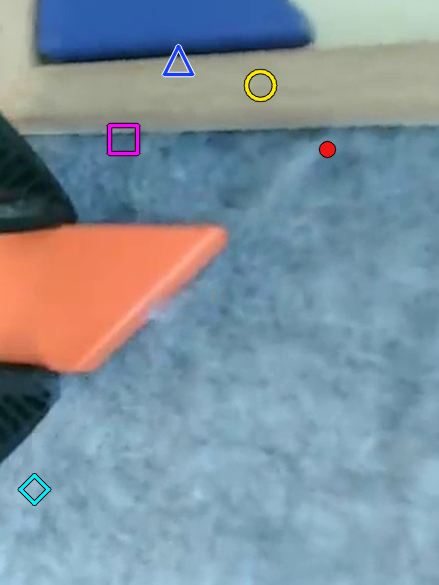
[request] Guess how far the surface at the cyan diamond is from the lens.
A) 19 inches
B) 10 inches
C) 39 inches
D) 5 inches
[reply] D
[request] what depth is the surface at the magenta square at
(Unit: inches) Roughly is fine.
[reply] 5 inches
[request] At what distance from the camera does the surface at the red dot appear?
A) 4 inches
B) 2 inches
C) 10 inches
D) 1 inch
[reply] A
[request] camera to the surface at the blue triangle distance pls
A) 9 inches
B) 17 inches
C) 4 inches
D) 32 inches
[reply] C
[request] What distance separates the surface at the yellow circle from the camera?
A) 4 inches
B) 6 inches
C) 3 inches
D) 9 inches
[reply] A
